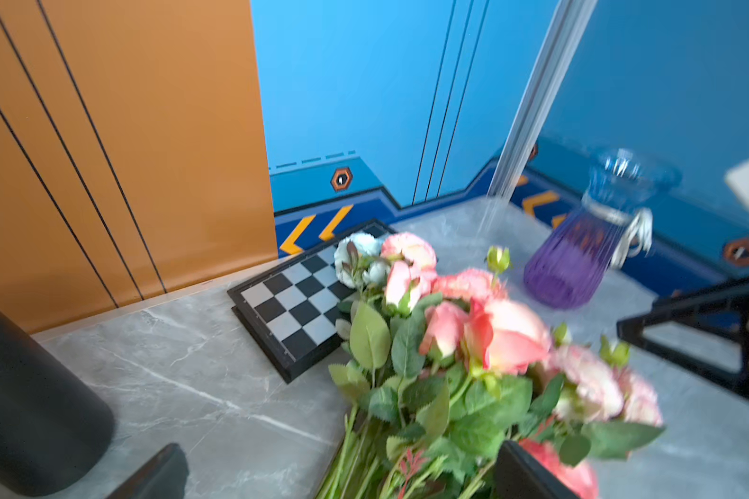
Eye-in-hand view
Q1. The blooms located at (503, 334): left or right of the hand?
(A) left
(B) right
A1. B

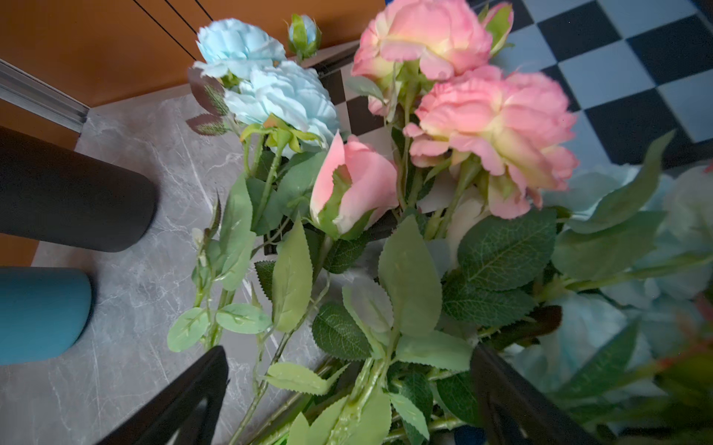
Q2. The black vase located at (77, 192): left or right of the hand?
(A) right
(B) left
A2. B

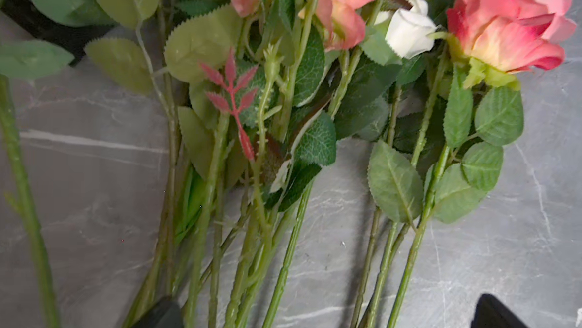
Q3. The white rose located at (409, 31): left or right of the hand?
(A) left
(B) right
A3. B

